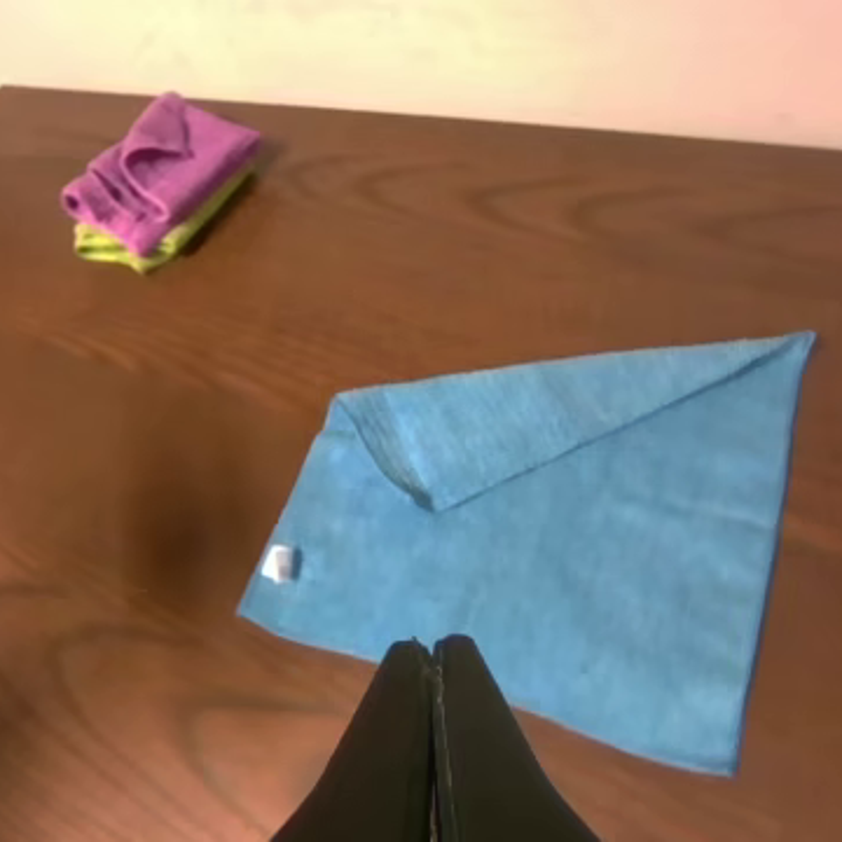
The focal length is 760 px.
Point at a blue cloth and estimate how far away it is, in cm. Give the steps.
Pixel: (534, 511)
Edges: (303, 468), (773, 555)
Size in pixels = √((773 - 303)² + (555 - 468)²) = 478 px
True size ≈ 30.6 cm
Depth = focal length × true size / size in pixels = 760 × 30.6 / 478 = 48.7 cm
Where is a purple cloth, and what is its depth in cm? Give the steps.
Pixel: (150, 178)
Edges: (104, 230), (216, 117)
Size in pixels = √((216 - 104)² + (230 - 117)²) = 159 px
True size ≈ 14.9 cm
Depth = focal length × true size / size in pixels = 760 × 14.9 / 159 = 71.2 cm
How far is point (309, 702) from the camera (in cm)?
44.9
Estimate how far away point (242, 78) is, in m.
0.839
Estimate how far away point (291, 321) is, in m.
0.624
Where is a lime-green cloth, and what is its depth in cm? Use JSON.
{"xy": [97, 246], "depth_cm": 69.8}
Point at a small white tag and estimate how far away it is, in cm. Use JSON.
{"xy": [279, 564], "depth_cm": 49.8}
